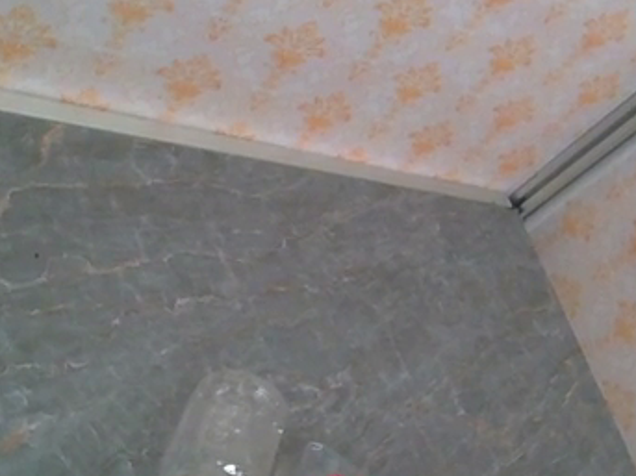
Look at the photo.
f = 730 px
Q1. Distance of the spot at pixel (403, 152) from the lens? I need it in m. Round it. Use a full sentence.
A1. From where the picture was taken, the spot at pixel (403, 152) is about 0.79 m away.

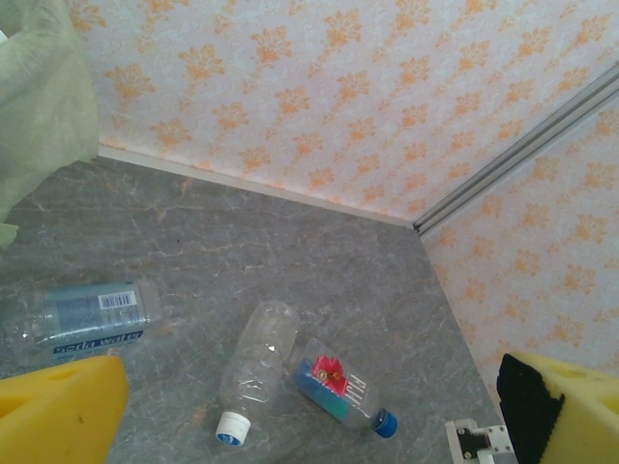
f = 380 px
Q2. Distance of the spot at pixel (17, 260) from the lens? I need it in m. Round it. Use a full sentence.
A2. From where the picture was taken, the spot at pixel (17, 260) is about 0.39 m away.

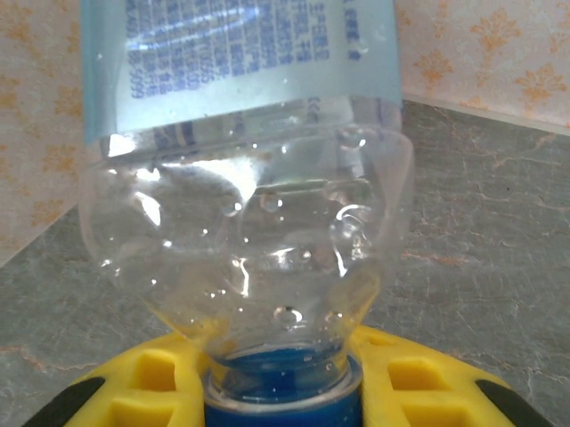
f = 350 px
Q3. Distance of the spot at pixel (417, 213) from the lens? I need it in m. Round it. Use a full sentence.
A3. From where the picture was taken, the spot at pixel (417, 213) is about 0.41 m away.

